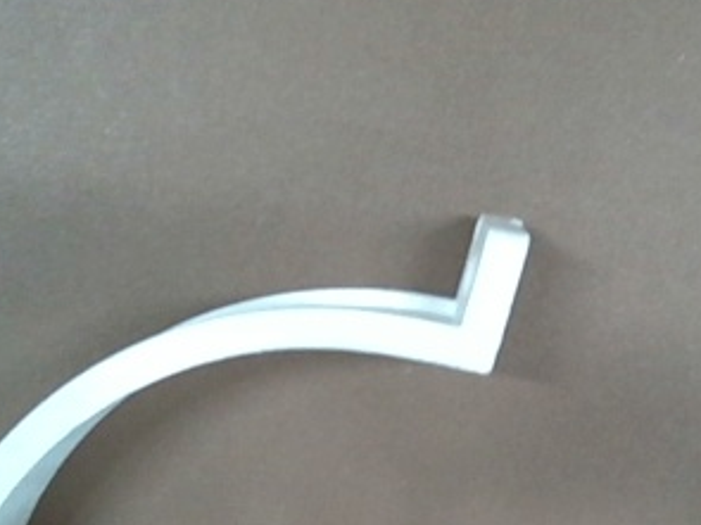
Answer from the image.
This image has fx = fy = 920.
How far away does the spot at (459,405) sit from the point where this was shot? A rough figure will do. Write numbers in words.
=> One hundred seventy-seven millimetres
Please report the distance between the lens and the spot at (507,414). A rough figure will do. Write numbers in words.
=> One hundred seventy-six millimetres
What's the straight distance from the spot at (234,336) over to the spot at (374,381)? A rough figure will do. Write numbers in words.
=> Thirty-three millimetres
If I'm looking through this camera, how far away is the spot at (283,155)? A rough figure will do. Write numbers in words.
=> One hundred eighty millimetres
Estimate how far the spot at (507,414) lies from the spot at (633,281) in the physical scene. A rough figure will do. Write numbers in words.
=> Thirty-five millimetres
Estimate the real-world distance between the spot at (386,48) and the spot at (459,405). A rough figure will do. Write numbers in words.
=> Sixty-eight millimetres
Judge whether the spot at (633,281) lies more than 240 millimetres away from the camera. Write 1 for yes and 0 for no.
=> 0
